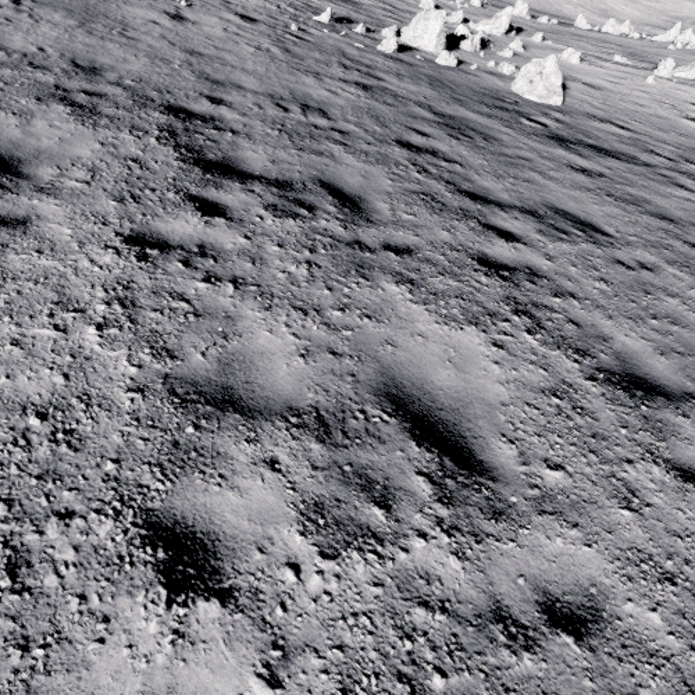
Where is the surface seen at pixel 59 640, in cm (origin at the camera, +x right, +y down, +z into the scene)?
(-137, 139, 220)

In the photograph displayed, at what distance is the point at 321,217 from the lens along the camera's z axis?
18.9 ft

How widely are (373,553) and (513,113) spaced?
520 inches

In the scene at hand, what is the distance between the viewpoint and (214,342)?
3809mm

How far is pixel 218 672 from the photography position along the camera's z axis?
7.25ft

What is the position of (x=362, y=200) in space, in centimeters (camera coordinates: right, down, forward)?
(22, -211, 637)

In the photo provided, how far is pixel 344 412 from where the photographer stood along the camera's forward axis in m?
3.51

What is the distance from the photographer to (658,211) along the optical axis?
8510mm

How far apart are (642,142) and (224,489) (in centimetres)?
1505

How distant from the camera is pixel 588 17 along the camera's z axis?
6190cm

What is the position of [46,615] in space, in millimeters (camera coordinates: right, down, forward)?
(-1465, 1308, 2267)

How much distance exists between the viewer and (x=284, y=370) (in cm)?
372

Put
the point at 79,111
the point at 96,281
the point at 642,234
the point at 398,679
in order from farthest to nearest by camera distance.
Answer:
the point at 642,234, the point at 79,111, the point at 96,281, the point at 398,679

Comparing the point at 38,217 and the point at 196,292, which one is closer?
the point at 196,292

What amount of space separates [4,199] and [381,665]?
5.45 m

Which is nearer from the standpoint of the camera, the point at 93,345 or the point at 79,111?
the point at 93,345

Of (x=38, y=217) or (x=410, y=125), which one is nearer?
(x=38, y=217)

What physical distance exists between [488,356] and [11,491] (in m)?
3.80

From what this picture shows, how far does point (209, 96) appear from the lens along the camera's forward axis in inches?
329

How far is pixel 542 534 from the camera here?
3043mm

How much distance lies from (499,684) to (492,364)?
2.57 meters

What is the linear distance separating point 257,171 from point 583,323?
15.8ft

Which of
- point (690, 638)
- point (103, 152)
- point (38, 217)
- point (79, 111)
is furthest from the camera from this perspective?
point (79, 111)
